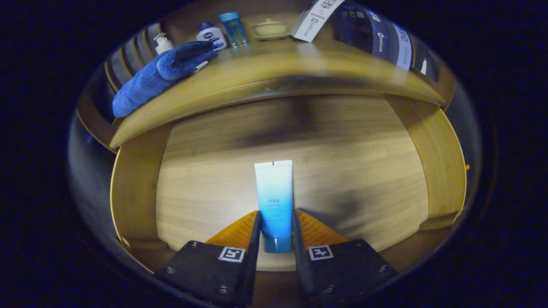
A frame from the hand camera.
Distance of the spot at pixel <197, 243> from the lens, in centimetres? roughly 6.8 centimetres
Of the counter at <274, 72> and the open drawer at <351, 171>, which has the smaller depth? the counter
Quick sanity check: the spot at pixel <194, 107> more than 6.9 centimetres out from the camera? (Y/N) Y
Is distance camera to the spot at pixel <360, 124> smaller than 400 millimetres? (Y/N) Y
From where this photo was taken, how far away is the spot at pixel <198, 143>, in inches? roughly 9.3 inches
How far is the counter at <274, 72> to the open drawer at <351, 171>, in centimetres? roughly 17.2 centimetres
